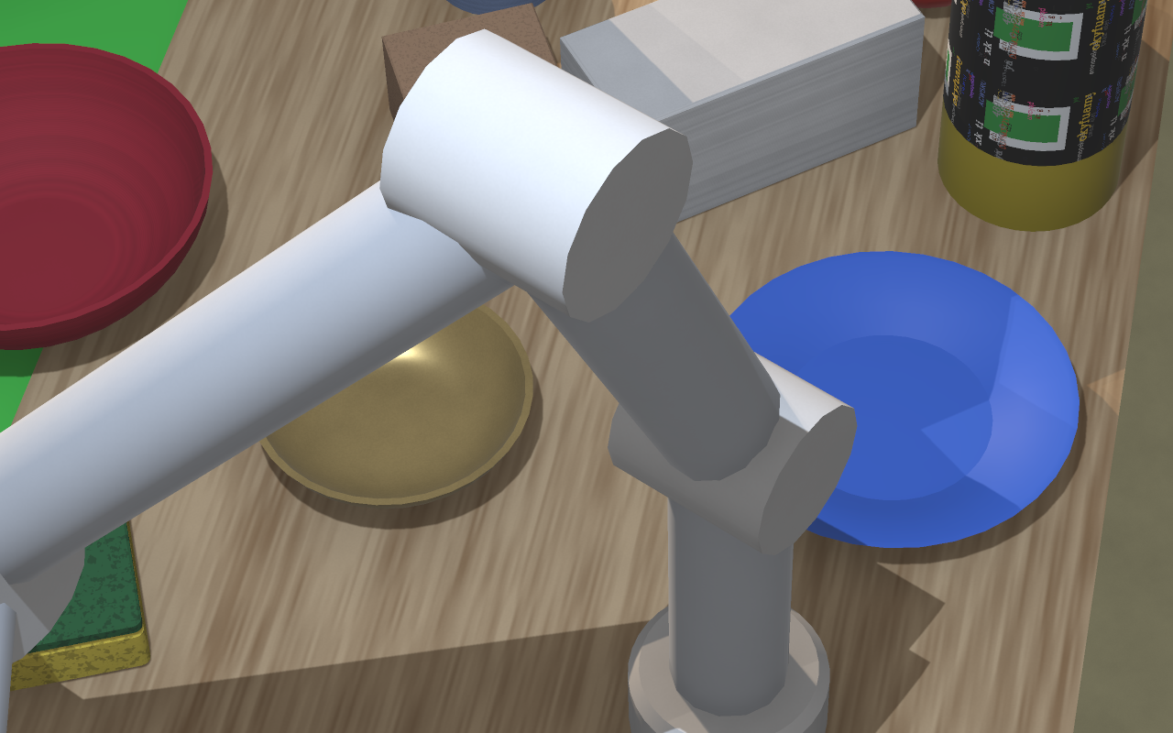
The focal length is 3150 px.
Q1. what is distance of the block located at [759, 82] to the camera
I need it in centimeters. A rough figure will do. Digits only.
A1. 126

Q2. Please report the distance between the lens and pixel [126, 705]. I need it in centimeters. A rough figure will do. Digits only.
A2. 116

Q3. Could you estimate how far the bowl located at [415, 420] is from the camera? I need it in centimeters. A rough figure will do. Digits only.
A3. 124

